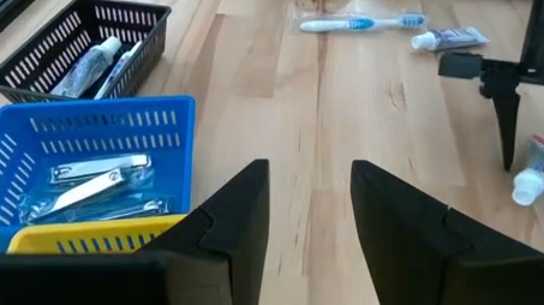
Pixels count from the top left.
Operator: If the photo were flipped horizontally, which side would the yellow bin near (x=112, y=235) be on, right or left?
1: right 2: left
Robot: 1: right
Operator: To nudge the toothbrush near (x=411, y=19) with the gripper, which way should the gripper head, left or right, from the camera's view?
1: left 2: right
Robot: 2: right
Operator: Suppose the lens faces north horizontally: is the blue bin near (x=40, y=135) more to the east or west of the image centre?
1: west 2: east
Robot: 1: west
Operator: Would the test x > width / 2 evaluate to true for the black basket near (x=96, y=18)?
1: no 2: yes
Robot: 1: no
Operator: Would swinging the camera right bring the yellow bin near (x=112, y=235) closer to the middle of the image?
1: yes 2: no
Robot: 2: no
